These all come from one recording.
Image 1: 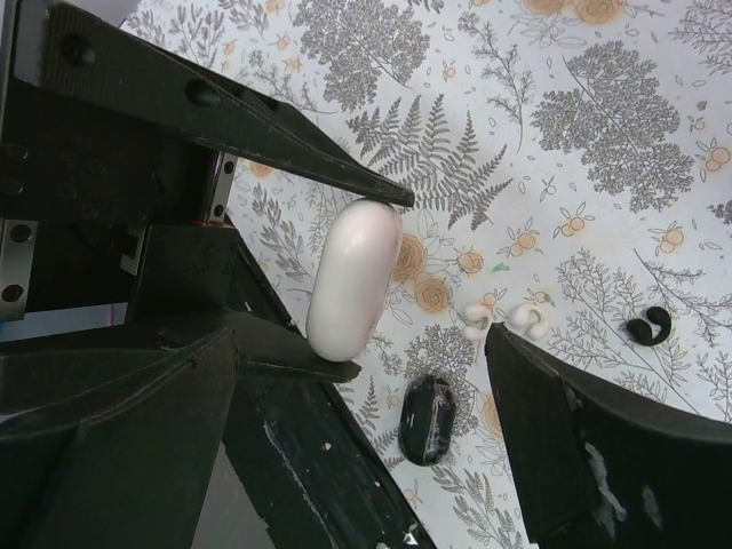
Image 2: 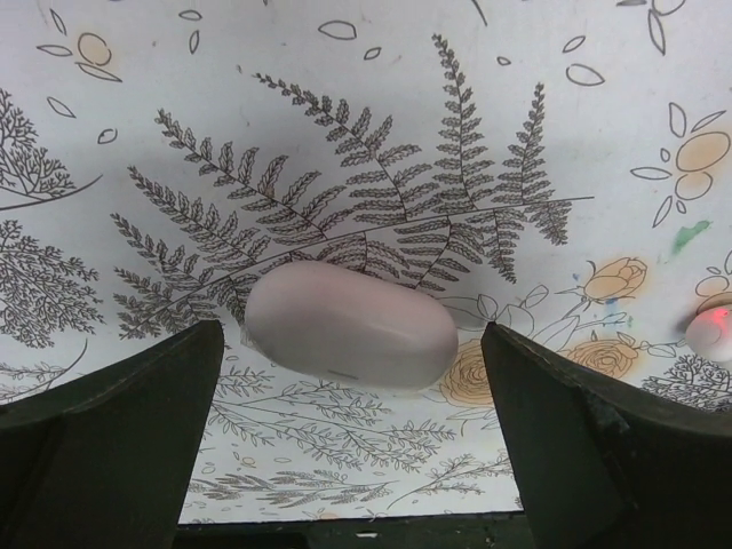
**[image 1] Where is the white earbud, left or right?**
Right.

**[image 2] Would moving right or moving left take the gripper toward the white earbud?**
Right.

